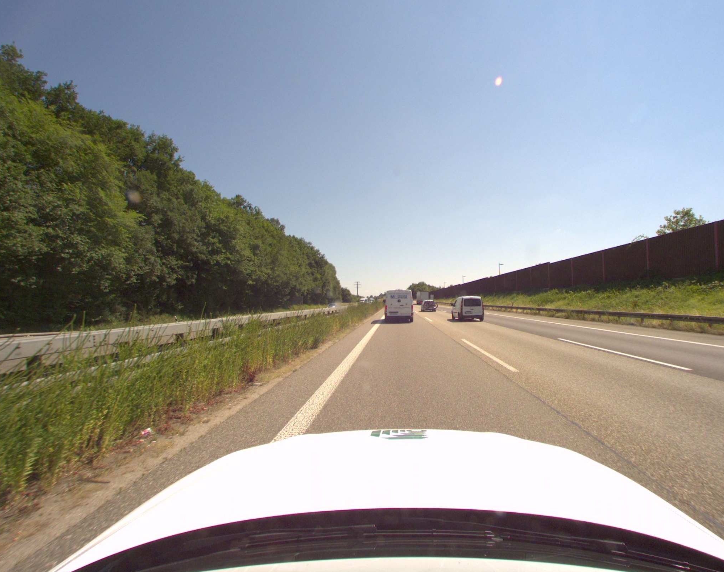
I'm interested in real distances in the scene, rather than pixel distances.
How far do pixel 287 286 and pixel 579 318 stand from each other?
191 feet

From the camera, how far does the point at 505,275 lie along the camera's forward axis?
61.9m

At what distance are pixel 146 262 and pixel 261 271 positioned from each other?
72.0ft

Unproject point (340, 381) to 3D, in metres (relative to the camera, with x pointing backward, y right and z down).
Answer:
(-6.59, -0.38, 1.81)

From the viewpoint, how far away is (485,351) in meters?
9.90

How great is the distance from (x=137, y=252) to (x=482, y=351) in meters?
33.7

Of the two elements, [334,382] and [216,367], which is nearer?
[216,367]

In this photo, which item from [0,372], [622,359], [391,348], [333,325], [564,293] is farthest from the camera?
[564,293]

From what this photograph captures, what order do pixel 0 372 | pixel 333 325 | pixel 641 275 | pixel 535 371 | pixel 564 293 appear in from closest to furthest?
pixel 0 372 → pixel 535 371 → pixel 333 325 → pixel 641 275 → pixel 564 293

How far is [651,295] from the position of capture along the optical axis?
2272cm

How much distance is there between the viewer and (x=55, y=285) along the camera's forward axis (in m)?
28.5

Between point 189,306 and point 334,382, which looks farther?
point 189,306

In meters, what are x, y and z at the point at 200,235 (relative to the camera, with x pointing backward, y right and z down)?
(-47.34, -20.58, -6.38)

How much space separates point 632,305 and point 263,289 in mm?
55267

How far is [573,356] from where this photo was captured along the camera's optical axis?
337 inches

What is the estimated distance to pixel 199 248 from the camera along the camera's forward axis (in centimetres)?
4258

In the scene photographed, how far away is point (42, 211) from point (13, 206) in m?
1.34

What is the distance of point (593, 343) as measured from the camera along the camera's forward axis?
1094 centimetres

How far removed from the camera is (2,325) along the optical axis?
2531 cm

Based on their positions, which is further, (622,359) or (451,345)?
(451,345)

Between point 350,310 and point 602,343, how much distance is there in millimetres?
15051

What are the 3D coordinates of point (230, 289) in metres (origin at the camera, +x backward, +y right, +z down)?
(-56.34, -20.30, 0.70)

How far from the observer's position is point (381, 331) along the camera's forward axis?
668 inches
